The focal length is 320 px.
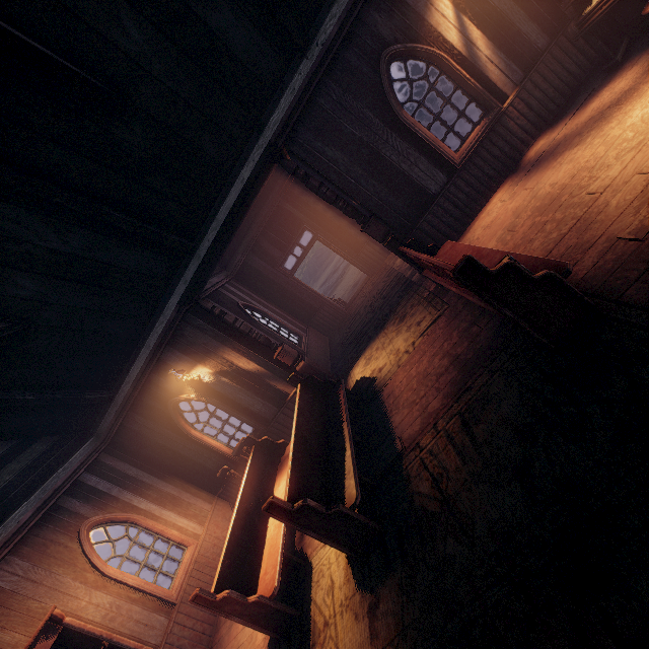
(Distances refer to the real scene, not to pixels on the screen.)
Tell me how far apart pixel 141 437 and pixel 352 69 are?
29.2 ft

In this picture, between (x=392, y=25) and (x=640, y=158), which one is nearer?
(x=640, y=158)

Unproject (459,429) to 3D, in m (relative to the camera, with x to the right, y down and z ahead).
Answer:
(1.46, 1.13, 3.50)

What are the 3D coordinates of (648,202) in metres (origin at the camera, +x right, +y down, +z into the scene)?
(3.08, -1.16, 3.09)

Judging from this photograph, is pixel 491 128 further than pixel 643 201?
Yes

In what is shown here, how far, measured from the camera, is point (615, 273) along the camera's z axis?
2.97 m

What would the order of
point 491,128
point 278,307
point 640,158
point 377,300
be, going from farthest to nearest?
point 278,307 → point 377,300 → point 491,128 → point 640,158

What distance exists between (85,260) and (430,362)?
5.89m

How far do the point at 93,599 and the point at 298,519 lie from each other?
4717 mm

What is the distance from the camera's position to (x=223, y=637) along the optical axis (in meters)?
5.59

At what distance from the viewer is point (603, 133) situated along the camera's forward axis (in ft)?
14.1

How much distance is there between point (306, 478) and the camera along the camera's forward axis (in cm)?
413

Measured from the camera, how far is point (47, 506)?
6016 millimetres

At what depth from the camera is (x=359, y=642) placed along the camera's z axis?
307 cm

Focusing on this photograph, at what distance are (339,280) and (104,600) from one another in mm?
19111

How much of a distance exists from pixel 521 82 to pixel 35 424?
1145cm

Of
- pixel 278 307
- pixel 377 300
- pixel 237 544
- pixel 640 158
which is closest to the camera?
pixel 640 158

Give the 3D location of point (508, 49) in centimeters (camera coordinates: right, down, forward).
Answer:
(312, -467, 550)

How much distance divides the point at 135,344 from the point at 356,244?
6.80 metres

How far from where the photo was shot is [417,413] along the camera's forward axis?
4.38 m

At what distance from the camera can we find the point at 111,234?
18.0 ft

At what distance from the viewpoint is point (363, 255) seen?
1044 cm

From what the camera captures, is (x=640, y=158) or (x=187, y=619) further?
(x=187, y=619)
